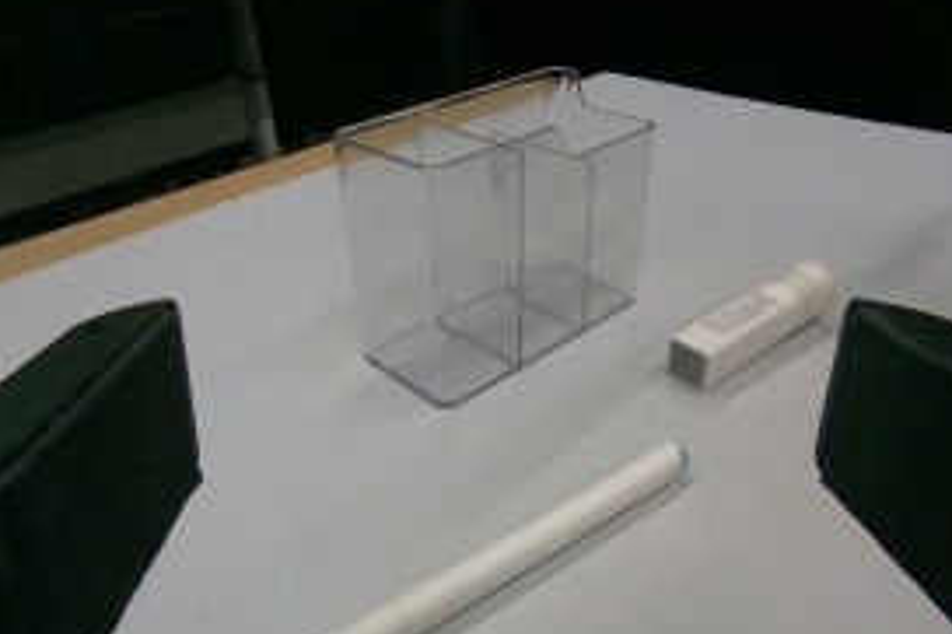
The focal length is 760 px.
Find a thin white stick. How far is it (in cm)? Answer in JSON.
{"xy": [498, 562], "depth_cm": 23.2}
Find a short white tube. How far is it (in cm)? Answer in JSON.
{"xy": [754, 320], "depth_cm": 31.7}
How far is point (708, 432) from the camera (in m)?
0.292
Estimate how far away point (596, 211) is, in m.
0.319
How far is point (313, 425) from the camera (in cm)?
31.0
